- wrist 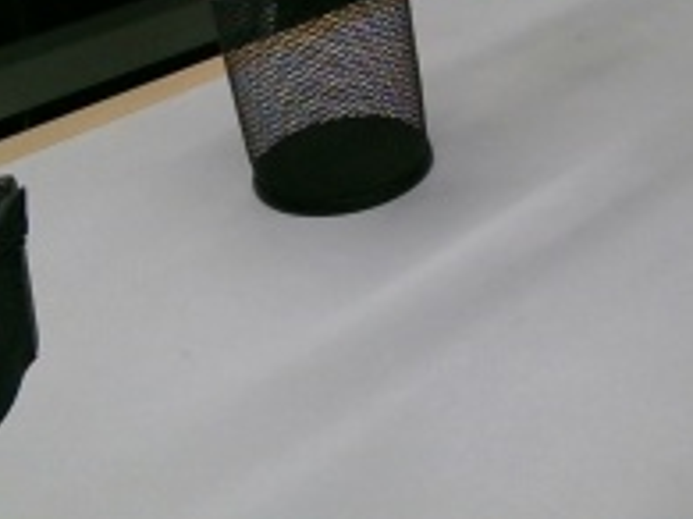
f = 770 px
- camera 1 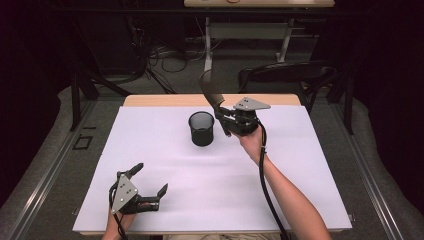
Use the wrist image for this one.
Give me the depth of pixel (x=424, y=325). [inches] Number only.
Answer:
10.2
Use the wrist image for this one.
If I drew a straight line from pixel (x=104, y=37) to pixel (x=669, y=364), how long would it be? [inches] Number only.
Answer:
67.8
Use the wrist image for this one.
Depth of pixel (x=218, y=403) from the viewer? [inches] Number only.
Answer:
9.7
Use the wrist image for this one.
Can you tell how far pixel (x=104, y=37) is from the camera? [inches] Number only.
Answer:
68.1
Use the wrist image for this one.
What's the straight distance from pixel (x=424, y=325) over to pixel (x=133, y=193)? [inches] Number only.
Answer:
7.2
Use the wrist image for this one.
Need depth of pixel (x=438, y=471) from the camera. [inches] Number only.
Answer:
8.3
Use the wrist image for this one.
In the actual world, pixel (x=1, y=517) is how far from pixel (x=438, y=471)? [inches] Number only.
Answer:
4.8
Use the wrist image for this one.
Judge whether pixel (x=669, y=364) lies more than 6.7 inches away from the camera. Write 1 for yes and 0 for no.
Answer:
1
